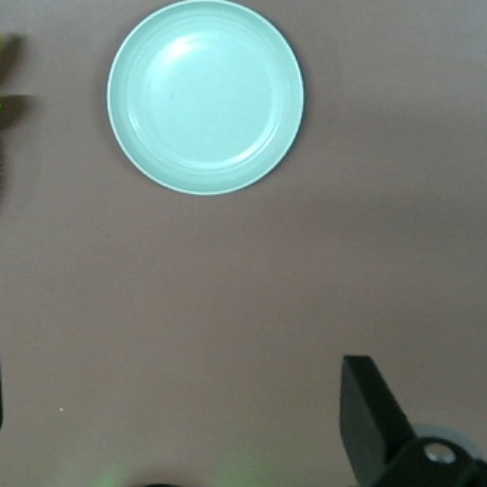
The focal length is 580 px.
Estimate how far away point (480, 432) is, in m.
0.686
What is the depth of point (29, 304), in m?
0.669
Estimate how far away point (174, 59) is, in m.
0.600
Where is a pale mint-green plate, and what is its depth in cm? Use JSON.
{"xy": [205, 88], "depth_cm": 60.5}
